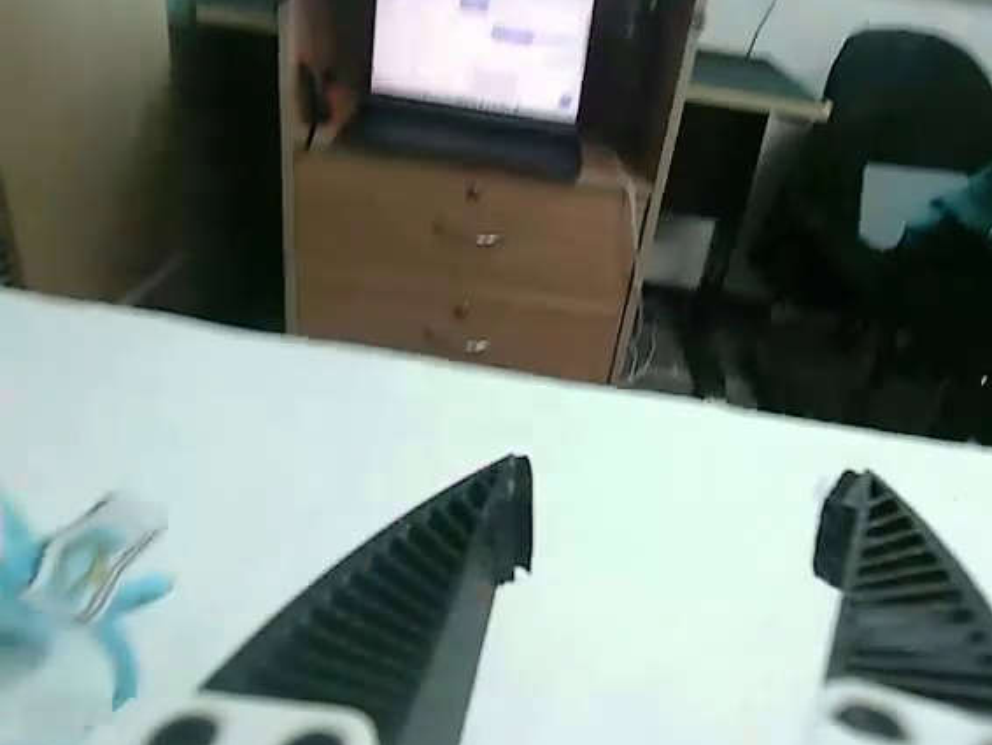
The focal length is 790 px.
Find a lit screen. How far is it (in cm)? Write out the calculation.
Pixel: (481, 46)
Endpoints: (376, 19), (585, 53)
Apparent span = √((585 - 376)² + (53 - 19)²) = 212 px
Physical span ≈ 32.5 cm
Depth = focal length × physical span / apparent span = 790 × 32.5 / 212 = 121.1 cm
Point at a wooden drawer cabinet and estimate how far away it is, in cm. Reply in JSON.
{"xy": [465, 265], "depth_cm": 123.8}
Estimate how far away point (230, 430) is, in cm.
34.5
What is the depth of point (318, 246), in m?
1.208
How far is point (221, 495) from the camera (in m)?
0.309
